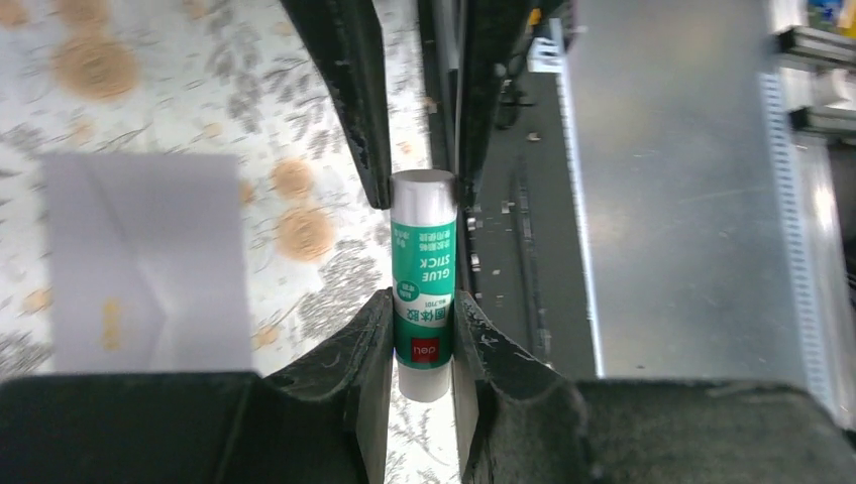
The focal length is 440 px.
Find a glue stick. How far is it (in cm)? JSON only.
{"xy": [423, 214], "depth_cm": 11.8}
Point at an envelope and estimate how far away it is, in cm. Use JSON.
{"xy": [149, 312], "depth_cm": 28.1}
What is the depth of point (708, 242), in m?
0.499
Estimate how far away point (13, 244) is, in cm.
25.9
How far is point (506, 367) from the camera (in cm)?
8.2
